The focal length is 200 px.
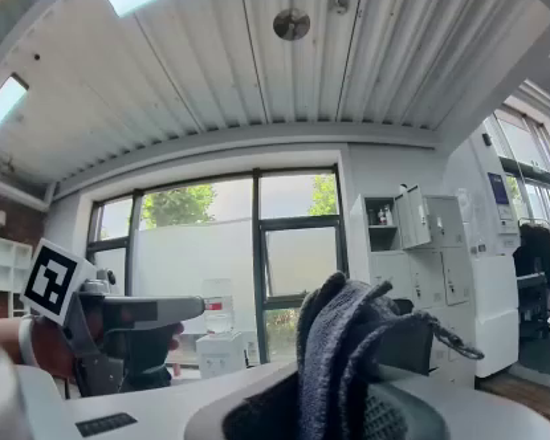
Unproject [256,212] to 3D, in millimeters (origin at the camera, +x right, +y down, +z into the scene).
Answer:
(-209, -83, 2319)

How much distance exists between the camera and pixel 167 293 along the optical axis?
2251mm

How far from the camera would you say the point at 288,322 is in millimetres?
1970

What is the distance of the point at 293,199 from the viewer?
2.419m

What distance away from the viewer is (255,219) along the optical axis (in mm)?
2295

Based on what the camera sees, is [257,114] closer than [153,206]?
Yes

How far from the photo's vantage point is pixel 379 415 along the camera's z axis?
48 mm

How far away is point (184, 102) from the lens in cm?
194.0

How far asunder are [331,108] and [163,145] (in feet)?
6.453

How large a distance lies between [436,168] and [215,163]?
2630 millimetres

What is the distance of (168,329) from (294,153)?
88.65 inches

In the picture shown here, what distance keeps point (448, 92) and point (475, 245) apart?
1611 mm

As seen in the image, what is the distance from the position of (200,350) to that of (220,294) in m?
0.476

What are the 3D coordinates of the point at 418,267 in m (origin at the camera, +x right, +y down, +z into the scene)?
(1.046, 0.319, 1.215)

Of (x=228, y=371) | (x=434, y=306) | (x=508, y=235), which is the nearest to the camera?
(x=434, y=306)

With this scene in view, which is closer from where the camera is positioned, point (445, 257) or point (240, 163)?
point (445, 257)

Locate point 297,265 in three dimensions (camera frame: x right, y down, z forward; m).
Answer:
(0.242, 0.504, 2.191)

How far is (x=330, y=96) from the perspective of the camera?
6.166ft

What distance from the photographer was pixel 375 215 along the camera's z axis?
1.539 m

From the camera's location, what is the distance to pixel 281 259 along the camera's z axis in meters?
2.238

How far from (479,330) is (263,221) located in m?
2.342

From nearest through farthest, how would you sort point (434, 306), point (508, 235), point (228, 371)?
1. point (434, 306)
2. point (228, 371)
3. point (508, 235)
